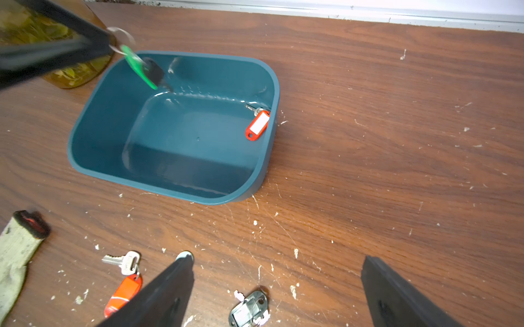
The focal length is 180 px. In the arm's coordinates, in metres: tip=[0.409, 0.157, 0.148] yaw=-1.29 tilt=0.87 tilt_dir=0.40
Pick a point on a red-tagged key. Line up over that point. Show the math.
Red-tagged key: pixel (130, 286)
Spot straight below the gripper: (284, 256)
Gap right in the picture ≈ -0.189 m
Gap up in the picture ≈ -0.034 m
Picture right, in the arm's axes = (cos(yaw), sin(yaw)) = (cos(-1.29), sin(-1.29)) = (0.277, -0.961)
Picture up, in the arm's axes = (-sin(yaw), cos(yaw)) = (0.961, 0.277)
Move = gap right × picture right + gap up × picture up = -0.189 × (0.277, -0.961) + (-0.034) × (0.961, 0.277) = (-0.085, 0.172) m
Goal = tip + move = (0.409, 0.157) + (-0.085, 0.172) = (0.324, 0.329) m
Distance to move = √((-0.085)² + 0.172²) = 0.192 m
Lined up to begin with (within 0.02 m)? 0.192 ≥ 0.02, so no
